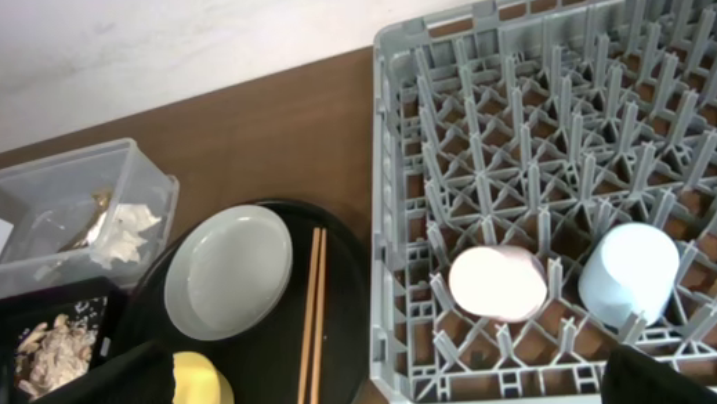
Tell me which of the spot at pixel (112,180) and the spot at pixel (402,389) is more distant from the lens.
The spot at pixel (112,180).
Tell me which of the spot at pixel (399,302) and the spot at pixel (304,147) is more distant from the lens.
The spot at pixel (304,147).
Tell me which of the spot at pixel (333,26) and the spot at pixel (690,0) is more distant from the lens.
The spot at pixel (333,26).
